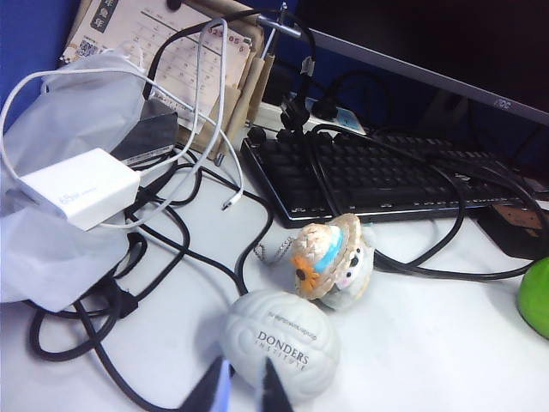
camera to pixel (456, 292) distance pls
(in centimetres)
That's 38.4 centimetres.
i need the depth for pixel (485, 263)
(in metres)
I'd say 0.451 metres.
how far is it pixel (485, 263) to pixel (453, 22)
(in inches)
Roughly 11.2 inches.
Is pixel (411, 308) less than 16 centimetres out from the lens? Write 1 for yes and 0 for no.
0
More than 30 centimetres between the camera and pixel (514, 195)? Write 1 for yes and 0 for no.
1
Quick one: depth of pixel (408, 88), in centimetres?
The depth is 64.2 centimetres.
